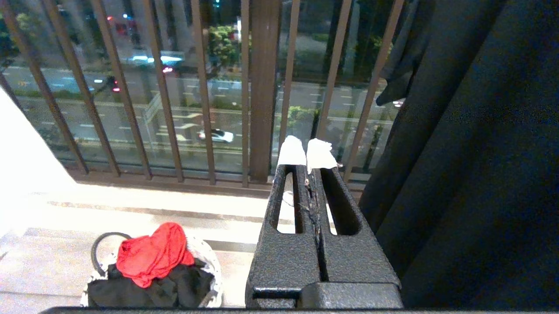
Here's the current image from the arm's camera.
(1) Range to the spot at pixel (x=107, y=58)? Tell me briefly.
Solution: That's 88.0 centimetres.
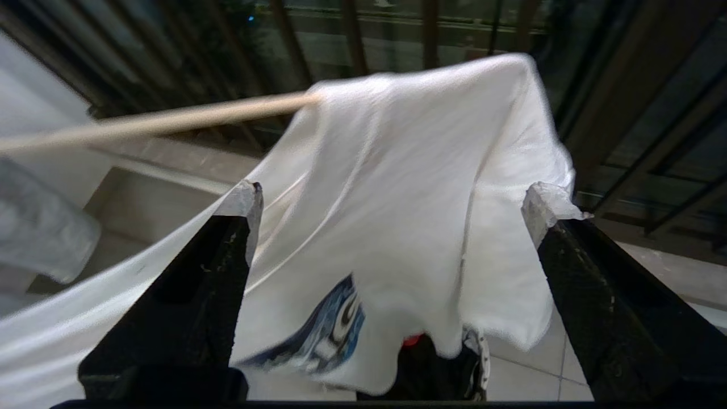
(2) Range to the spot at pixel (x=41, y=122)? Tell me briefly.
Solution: That's 121.5 centimetres.
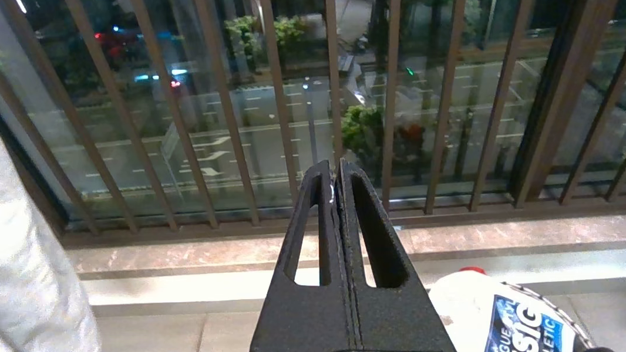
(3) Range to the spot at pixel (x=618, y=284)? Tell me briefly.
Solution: That's 125.9 centimetres.
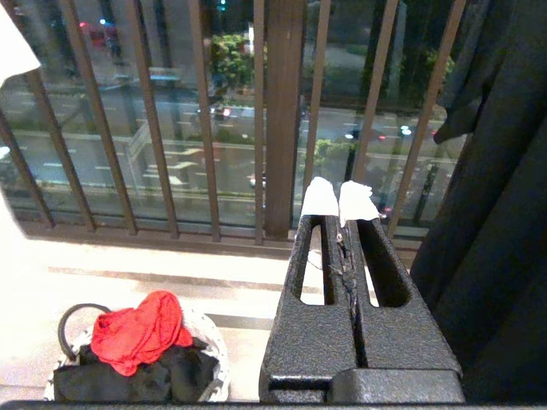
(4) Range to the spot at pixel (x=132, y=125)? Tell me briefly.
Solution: That's 100.3 centimetres.
